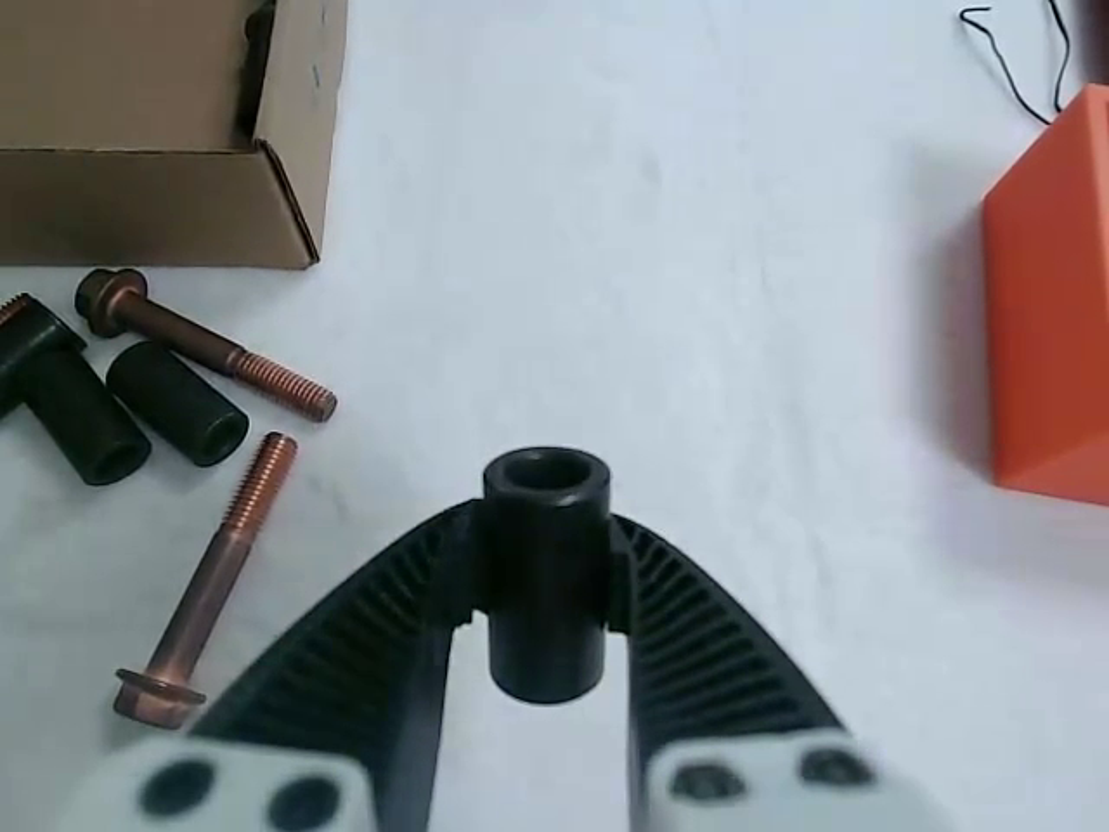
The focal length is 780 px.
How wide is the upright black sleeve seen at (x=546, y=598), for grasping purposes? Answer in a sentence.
The real-world width of the upright black sleeve seen at (x=546, y=598) is close to 21 mm.
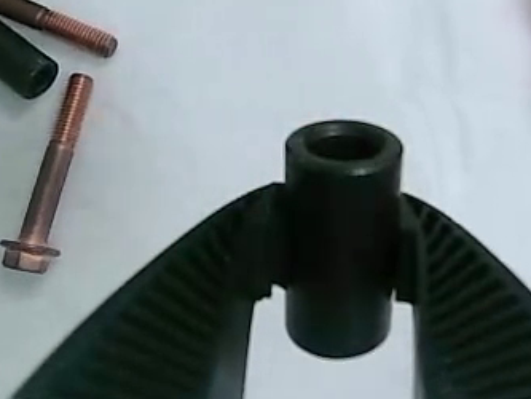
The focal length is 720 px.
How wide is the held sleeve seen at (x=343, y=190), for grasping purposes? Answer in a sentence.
The real-world width of the held sleeve seen at (x=343, y=190) is close to 20 mm.
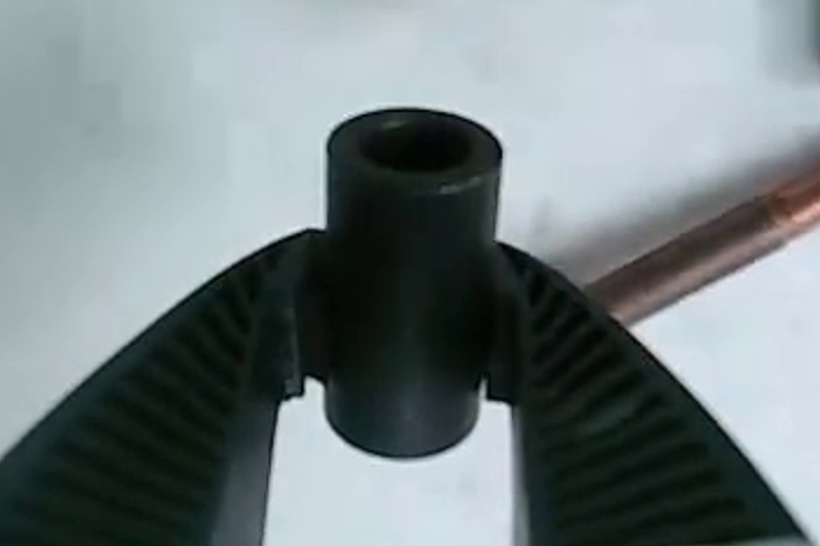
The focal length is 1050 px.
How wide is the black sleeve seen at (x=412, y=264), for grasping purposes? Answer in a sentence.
The real-world width of the black sleeve seen at (x=412, y=264) is close to 23 mm.
